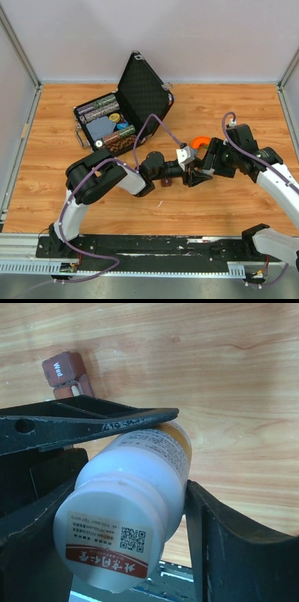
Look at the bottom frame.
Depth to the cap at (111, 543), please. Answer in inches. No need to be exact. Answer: The cap at (111, 543) sits about 4in away.
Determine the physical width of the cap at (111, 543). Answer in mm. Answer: That'd be about 38mm.
